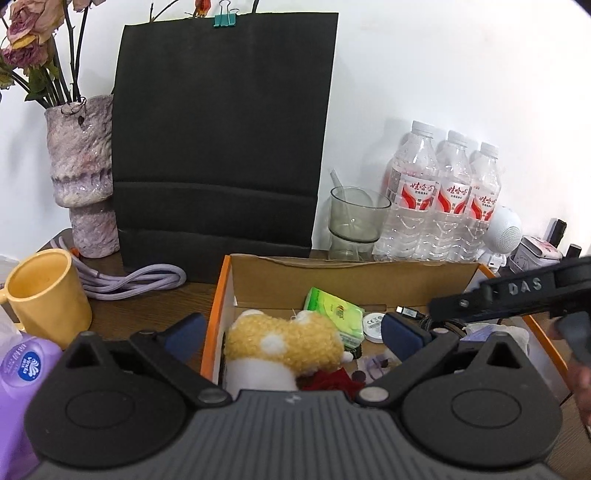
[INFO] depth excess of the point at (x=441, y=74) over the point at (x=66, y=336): 10.2 cm
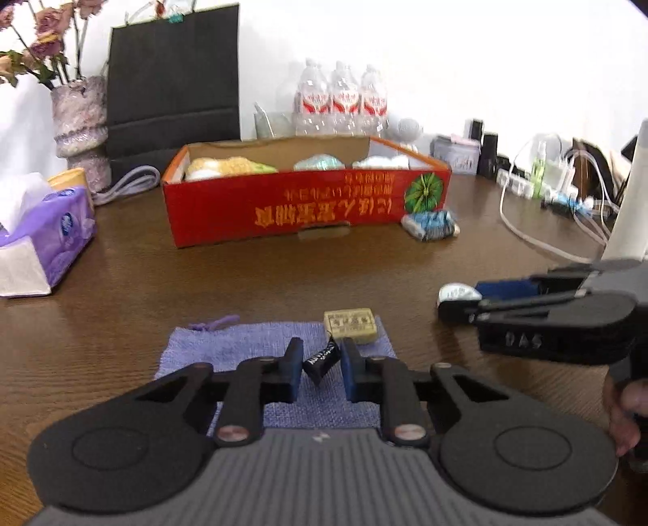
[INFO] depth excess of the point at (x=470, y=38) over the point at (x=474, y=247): 19.7 cm
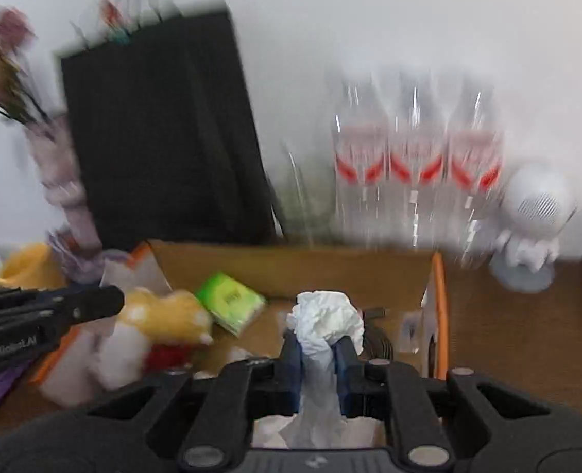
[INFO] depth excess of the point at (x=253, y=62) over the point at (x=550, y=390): 18.1 cm
